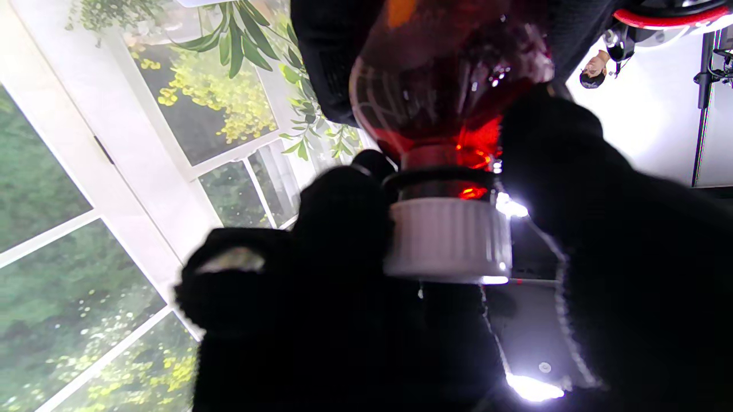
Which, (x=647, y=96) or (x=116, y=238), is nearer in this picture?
(x=116, y=238)

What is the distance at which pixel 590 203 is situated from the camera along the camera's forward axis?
0.064 metres

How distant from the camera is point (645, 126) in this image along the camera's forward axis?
2.136m

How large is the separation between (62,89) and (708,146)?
2.949m

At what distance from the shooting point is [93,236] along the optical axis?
389 mm

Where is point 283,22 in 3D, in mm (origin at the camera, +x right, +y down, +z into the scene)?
(-184, -366, 627)

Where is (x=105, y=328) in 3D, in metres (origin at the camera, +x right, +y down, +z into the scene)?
(-0.355, 0.164, 0.407)

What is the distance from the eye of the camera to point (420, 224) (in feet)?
0.227

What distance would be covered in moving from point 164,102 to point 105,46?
0.086 meters

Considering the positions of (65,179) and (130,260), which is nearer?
(65,179)

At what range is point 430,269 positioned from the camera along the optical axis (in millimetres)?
66

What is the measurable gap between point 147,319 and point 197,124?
0.977 ft

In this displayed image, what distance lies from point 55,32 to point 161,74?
0.363 ft

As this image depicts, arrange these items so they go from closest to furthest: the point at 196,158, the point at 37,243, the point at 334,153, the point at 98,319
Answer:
1. the point at 37,243
2. the point at 98,319
3. the point at 196,158
4. the point at 334,153

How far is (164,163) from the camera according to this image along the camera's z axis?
1.475 ft

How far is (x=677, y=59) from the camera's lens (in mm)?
1840

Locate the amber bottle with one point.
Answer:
(453,86)

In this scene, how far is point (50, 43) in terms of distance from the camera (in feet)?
1.124
